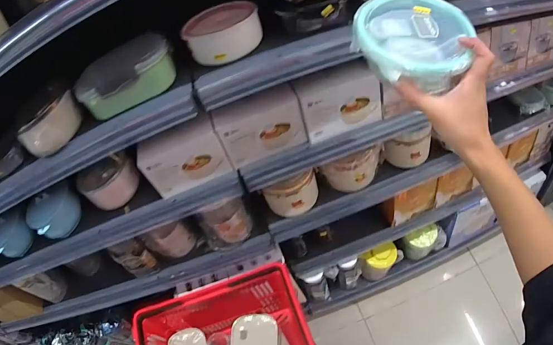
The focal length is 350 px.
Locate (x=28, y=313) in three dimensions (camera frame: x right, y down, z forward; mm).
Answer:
(-957, 533, 986)

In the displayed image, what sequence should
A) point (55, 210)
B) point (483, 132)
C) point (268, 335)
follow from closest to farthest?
point (483, 132) → point (55, 210) → point (268, 335)

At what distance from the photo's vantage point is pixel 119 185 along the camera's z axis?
732 millimetres

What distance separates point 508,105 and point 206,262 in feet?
3.542

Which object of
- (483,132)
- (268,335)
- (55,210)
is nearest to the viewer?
(483,132)

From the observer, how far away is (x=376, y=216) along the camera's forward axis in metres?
1.275

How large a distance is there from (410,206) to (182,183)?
28.87 inches

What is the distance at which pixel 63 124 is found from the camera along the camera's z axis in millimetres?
548

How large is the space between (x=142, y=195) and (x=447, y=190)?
952mm

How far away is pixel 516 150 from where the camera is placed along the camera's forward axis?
1047mm

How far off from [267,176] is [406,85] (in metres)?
0.436

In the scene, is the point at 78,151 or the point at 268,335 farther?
the point at 268,335

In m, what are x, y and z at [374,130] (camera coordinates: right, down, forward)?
(0.224, -0.096, 0.763)

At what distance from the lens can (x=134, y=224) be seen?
2.524ft

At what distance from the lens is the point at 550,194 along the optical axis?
1288mm

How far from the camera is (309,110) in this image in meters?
0.679

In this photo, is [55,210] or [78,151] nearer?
[78,151]

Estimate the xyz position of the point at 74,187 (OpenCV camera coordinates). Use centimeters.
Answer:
(-49.4, 3.3, 73.7)

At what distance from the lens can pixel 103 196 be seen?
719mm

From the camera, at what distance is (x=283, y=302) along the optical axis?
3.307 ft

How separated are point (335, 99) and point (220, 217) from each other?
1.355 feet

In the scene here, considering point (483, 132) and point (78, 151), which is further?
point (78, 151)

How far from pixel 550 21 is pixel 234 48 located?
2.805 ft
